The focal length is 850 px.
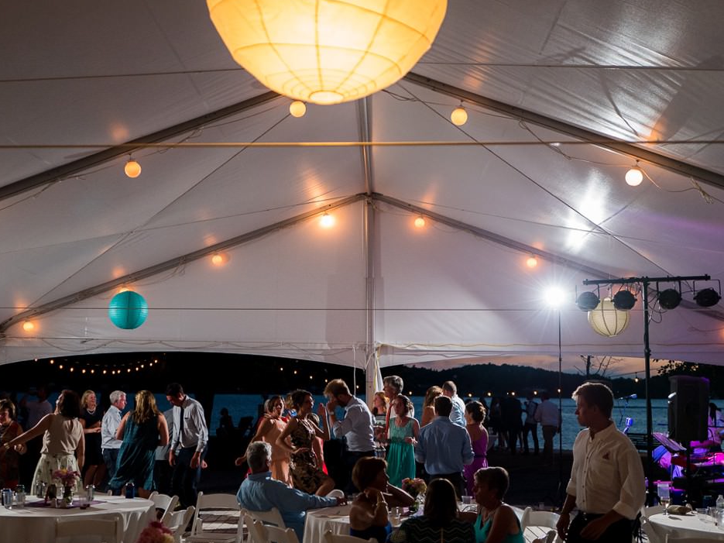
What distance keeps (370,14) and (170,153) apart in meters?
5.61

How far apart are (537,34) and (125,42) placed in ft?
7.84

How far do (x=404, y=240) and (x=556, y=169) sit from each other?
353 centimetres

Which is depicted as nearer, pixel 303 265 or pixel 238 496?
pixel 238 496

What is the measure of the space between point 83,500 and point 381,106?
4285mm

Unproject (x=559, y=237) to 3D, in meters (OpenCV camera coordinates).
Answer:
(2.20, -0.37, 9.76)

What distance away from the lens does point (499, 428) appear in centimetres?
2114

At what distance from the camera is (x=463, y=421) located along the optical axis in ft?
28.5

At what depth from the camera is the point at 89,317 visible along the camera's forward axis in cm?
1126

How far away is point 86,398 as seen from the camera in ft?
33.9

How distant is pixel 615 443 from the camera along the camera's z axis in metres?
4.44

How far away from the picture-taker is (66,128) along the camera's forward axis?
6050 millimetres

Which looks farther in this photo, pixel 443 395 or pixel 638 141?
pixel 443 395

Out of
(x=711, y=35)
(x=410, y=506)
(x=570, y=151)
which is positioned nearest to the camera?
(x=711, y=35)

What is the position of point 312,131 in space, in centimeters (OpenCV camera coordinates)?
(-49, -136, 832)

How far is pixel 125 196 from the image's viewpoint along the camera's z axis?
7.99 m

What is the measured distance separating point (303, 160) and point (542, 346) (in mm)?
4442

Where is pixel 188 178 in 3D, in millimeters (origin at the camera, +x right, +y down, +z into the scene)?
(-1673, -891, 8145)

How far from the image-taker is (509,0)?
4670 millimetres

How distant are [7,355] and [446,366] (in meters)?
6.20

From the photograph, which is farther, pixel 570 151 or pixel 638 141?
pixel 570 151

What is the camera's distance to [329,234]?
35.9 feet

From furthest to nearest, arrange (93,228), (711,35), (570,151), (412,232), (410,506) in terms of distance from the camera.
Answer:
1. (412,232)
2. (93,228)
3. (570,151)
4. (410,506)
5. (711,35)
